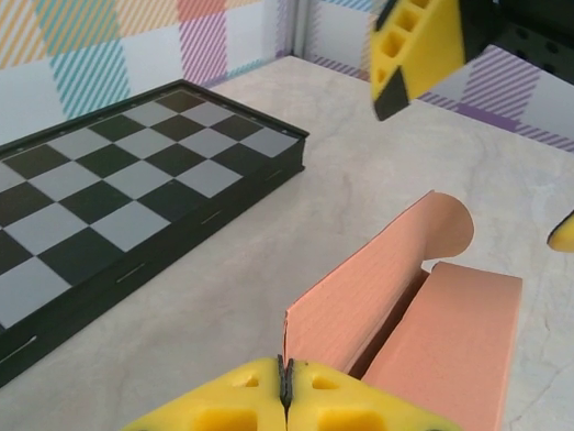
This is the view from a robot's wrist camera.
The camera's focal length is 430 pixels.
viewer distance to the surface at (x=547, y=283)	35.0 cm
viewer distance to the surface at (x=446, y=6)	18.9 cm
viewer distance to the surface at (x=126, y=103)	44.1 cm
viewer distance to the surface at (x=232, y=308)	30.5 cm
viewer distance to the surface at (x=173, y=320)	29.2 cm
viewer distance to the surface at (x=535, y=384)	27.7 cm
